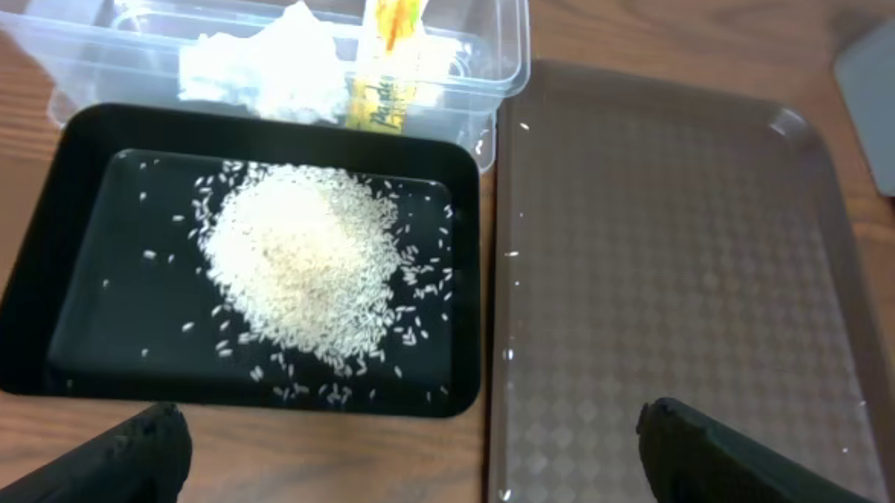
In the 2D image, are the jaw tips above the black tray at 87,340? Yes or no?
No
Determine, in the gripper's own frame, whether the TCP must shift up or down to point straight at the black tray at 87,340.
down
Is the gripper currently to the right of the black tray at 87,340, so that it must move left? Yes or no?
Yes
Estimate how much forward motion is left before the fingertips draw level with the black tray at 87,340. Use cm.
17.8
